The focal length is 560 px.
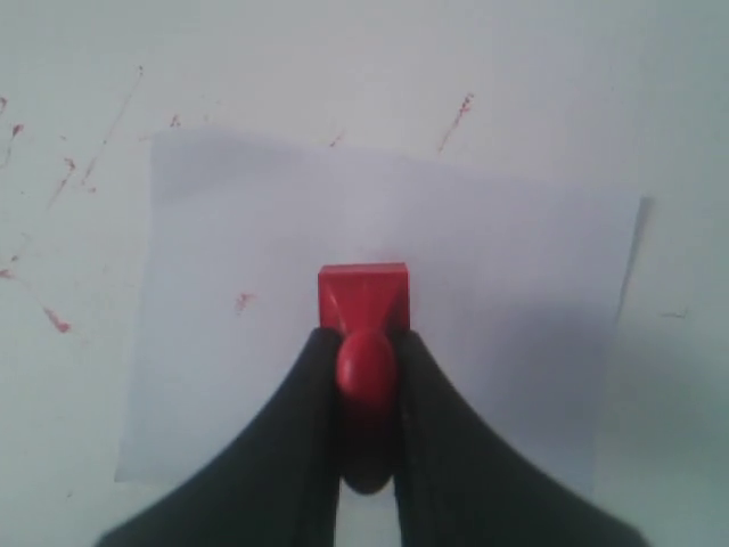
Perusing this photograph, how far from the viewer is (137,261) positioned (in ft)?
0.539

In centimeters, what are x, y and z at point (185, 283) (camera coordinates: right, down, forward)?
(-5.2, 1.0, 16.5)

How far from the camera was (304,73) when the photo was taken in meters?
0.163

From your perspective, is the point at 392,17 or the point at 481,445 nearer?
the point at 481,445

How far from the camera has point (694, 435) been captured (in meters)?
0.171

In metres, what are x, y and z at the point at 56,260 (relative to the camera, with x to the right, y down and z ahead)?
(-0.089, 0.003, 0.164)

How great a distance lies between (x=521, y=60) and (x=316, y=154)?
0.066 metres

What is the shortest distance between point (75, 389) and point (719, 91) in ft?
0.681

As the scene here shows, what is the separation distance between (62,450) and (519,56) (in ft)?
0.580

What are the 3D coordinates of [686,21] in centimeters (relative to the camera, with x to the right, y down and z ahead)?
(9.4, -6.7, 16.5)

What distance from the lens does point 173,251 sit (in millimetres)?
164

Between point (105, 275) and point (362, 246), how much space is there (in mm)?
75

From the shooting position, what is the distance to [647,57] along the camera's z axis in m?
0.165

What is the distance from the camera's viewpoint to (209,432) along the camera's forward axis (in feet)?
0.548

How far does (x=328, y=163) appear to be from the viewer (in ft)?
0.539

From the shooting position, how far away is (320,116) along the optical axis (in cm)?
16.4

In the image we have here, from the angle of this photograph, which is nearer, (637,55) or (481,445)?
(481,445)

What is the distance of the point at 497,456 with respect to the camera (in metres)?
0.074

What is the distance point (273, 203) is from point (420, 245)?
45mm

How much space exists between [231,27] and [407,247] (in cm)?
8.1

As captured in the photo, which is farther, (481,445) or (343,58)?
(343,58)
